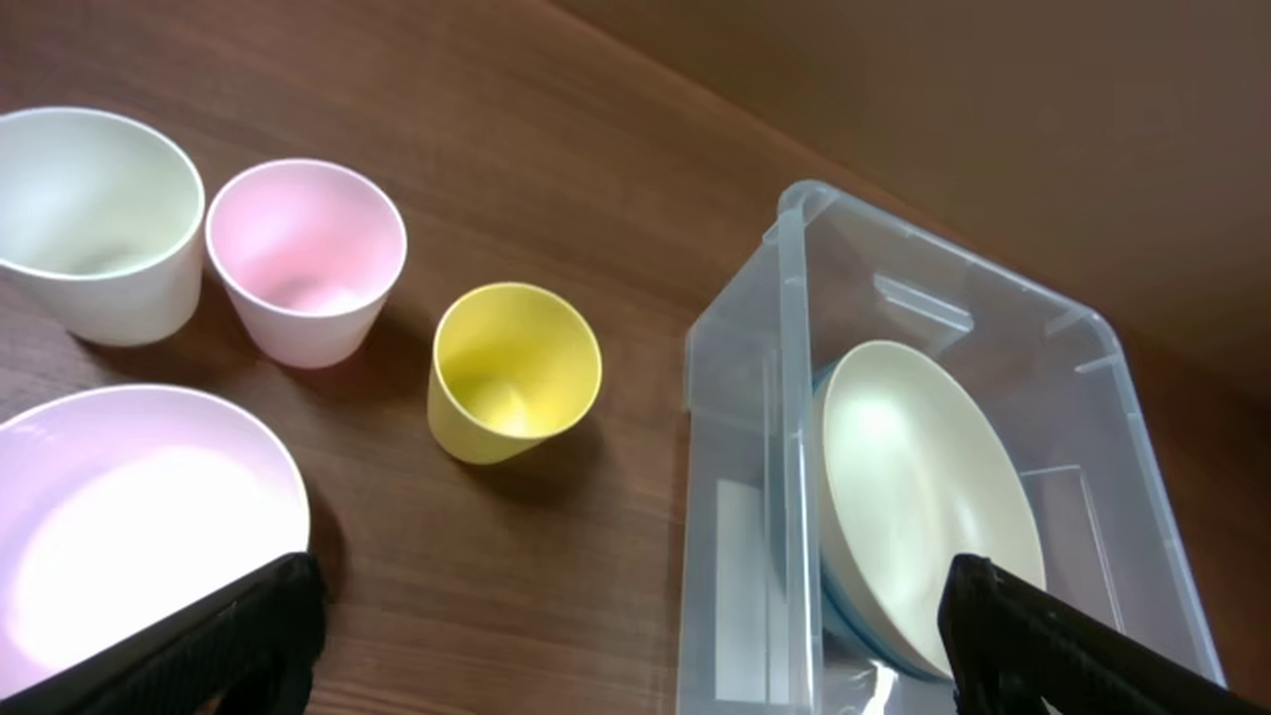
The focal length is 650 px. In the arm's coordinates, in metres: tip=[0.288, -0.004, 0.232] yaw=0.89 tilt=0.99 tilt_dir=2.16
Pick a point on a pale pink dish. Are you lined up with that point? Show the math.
Pale pink dish: at (155, 505)
Where the gripper would land if it went straight down: (406, 650)
Gap right in the picture ≈ -0.114 m
Gap up in the picture ≈ 0.052 m
Picture right, in the arm's axes = (cos(yaw), sin(yaw)) = (cos(0.89), sin(0.89)) = (0.629, 0.777)
Picture up, in the arm's axes = (-sin(yaw), cos(yaw)) = (-0.777, 0.629)
Move = gap right × picture right + gap up × picture up = -0.114 × (0.629, 0.777) + 0.052 × (-0.777, 0.629) = (-0.112, -0.056) m
New position = tip + move = (0.288, -0.004) + (-0.112, -0.056) = (0.176, -0.060) m
Distance to move = √((-0.112)² + (-0.056)²) = 0.125 m
Lined up (within 0.02 m)? 0.125 ≥ 0.02, so no
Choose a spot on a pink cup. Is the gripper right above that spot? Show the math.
Pink cup: at (306, 229)
Where the gripper would land if it went straight down: (406, 650)
Gap right in the picture ≈ -0.083 m
Gap up in the picture ≈ 0.181 m
Picture right, in the arm's axes = (cos(yaw), sin(yaw)) = (cos(0.89), sin(0.89)) = (0.629, 0.777)
Picture up, in the arm's axes = (-sin(yaw), cos(yaw)) = (-0.777, 0.629)
Move = gap right × picture right + gap up × picture up = -0.083 × (0.629, 0.777) + 0.181 × (-0.777, 0.629) = (-0.193, 0.049) m
New position = tip + move = (0.288, -0.004) + (-0.193, 0.049) = (0.095, 0.045) m
Distance to move = √((-0.193)² + 0.049²) = 0.199 m
Lined up (within 0.02 m)? 0.199 ≥ 0.02, so no
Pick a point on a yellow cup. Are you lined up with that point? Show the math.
Yellow cup: at (513, 384)
Where the gripper would land if it went straight down: (406, 650)
Gap right in the picture ≈ 0.034 m
Gap up in the picture ≈ 0.137 m
Picture right, in the arm's axes = (cos(yaw), sin(yaw)) = (cos(0.89), sin(0.89)) = (0.629, 0.777)
Picture up, in the arm's axes = (-sin(yaw), cos(yaw)) = (-0.777, 0.629)
Move = gap right × picture right + gap up × picture up = 0.034 × (0.629, 0.777) + 0.137 × (-0.777, 0.629) = (-0.085, 0.113) m
New position = tip + move = (0.288, -0.004) + (-0.085, 0.113) = (0.203, 0.109) m
Distance to move = √((-0.085)² + 0.113²) = 0.141 m
Lined up (within 0.02 m)? 0.141 ≥ 0.02, so no
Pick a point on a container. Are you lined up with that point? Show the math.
Container: at (848, 279)
Where the gripper would land if it went straight down: (406, 650)
Gap right in the picture ≈ 0.220 m
Gap up in the picture ≈ 0.217 m
Picture right, in the arm's axes = (cos(yaw), sin(yaw)) = (cos(0.89), sin(0.89)) = (0.629, 0.777)
Picture up, in the arm's axes = (-sin(yaw), cos(yaw)) = (-0.777, 0.629)
Move = gap right × picture right + gap up × picture up = 0.220 × (0.629, 0.777) + 0.217 × (-0.777, 0.629) = (-0.030, 0.307) m
New position = tip + move = (0.288, -0.004) + (-0.030, 0.307) = (0.258, 0.303) m
Distance to move = √((-0.030)² + 0.307²) = 0.308 m
Lined up (within 0.02 m)? 0.308 ≥ 0.02, so no
